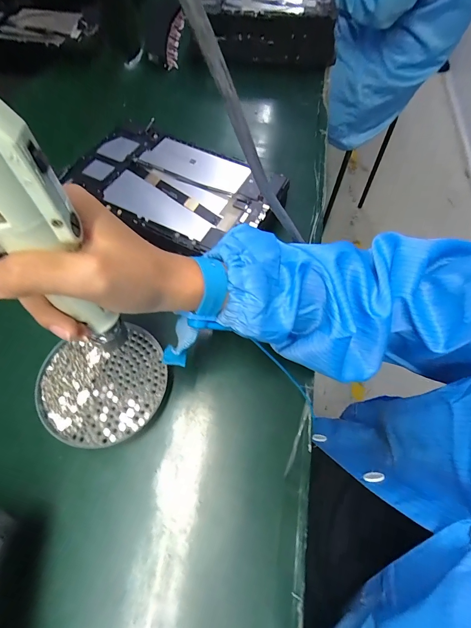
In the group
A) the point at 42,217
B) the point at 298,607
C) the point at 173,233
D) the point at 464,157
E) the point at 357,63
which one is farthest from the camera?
the point at 464,157

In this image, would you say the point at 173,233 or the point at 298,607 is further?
the point at 173,233

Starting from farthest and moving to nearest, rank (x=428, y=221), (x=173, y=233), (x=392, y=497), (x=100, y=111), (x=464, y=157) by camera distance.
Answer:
(x=428, y=221) > (x=464, y=157) > (x=100, y=111) > (x=173, y=233) > (x=392, y=497)

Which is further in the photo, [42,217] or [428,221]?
[428,221]

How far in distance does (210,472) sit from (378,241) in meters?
0.263

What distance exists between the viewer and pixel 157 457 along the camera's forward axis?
0.289 metres

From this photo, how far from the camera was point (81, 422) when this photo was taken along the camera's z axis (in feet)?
0.945

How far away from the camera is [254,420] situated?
0.996 feet

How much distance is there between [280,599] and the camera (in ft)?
0.801

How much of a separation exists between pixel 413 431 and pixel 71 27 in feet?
2.801

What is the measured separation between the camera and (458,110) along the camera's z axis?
1.103 metres

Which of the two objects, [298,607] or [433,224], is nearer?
[298,607]

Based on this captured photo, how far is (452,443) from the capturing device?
0.248m

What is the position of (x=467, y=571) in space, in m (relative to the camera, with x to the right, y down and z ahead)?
(0.143, 0.159, 0.201)

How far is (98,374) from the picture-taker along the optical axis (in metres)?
0.308

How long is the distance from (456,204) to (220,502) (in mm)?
1654

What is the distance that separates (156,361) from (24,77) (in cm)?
68.0

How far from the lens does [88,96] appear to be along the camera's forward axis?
63.1cm

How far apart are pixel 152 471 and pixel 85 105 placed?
690 mm

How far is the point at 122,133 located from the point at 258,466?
1.409 ft

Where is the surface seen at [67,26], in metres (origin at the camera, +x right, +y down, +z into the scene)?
(-0.311, -0.534, 0.605)

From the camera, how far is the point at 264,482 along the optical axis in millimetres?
285

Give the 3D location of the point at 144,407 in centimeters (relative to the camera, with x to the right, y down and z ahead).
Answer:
(-8.3, 8.5, 29.5)
